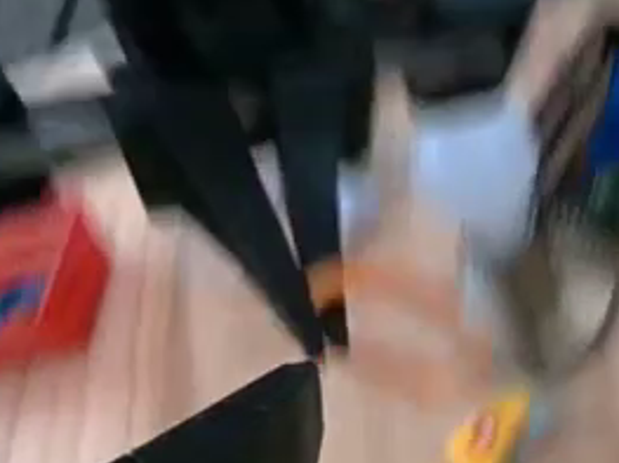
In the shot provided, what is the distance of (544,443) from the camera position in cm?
37.3

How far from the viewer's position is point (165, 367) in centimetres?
53.3

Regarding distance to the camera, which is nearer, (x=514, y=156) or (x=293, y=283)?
(x=293, y=283)

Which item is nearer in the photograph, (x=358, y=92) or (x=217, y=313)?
(x=358, y=92)

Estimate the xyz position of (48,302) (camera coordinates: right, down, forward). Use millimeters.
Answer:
(-170, 48, 551)

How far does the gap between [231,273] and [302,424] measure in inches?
18.27

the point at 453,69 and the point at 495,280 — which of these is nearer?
the point at 453,69

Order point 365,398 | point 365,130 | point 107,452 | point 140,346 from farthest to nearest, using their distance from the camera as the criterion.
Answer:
point 140,346
point 107,452
point 365,398
point 365,130

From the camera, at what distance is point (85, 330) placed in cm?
58.3

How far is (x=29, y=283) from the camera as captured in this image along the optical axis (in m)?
0.649

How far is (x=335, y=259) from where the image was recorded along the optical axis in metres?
0.203

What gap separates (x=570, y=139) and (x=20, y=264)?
1.436 feet

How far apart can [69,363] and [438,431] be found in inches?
11.53

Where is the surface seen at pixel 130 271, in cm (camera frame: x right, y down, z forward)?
(-13.1, 3.1, 61.1)

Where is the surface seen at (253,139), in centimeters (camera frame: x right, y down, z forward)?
(-1.5, -2.7, 23.4)

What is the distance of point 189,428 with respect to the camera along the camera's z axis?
0.086 metres

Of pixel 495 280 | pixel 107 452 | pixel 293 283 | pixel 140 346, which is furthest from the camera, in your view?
pixel 140 346

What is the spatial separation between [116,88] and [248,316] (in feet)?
1.077

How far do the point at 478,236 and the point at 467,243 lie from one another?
1.3 cm

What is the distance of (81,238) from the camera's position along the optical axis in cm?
59.3

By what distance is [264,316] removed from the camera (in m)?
0.520

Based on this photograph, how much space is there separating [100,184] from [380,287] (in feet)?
1.045

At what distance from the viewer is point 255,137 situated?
0.765ft
